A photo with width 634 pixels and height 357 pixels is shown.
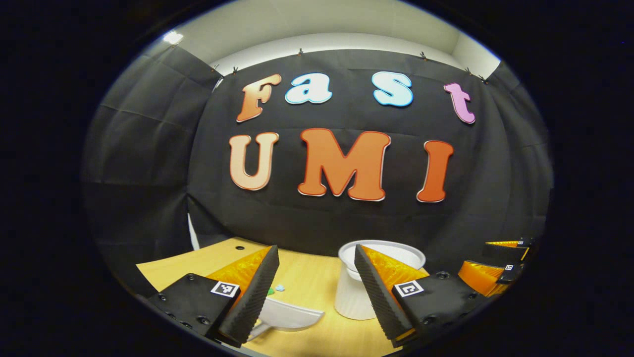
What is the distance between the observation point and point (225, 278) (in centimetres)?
7.3

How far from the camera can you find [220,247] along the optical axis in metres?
0.657

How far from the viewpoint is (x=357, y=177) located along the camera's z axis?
60.2 centimetres

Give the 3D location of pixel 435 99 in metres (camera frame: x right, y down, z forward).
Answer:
(0.570, -0.435, 0.492)

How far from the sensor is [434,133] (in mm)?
515

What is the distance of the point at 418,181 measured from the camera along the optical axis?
554mm

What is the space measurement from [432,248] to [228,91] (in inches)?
62.08

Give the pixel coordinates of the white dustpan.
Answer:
(290, 318)

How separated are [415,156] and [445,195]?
25.7 centimetres

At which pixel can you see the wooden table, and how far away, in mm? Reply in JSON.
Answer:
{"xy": [213, 258], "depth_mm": 533}

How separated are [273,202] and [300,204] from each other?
0.431ft

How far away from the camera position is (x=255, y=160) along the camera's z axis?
0.690m

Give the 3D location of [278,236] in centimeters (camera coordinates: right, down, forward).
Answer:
(-18.7, 31.6, 71.0)

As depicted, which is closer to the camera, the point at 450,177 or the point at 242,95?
the point at 450,177

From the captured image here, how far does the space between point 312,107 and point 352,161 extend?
12.99 inches

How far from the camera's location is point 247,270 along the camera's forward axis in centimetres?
9.0

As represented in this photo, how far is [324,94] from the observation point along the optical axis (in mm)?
628

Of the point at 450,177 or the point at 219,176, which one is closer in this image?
the point at 450,177

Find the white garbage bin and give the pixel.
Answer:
(354,297)
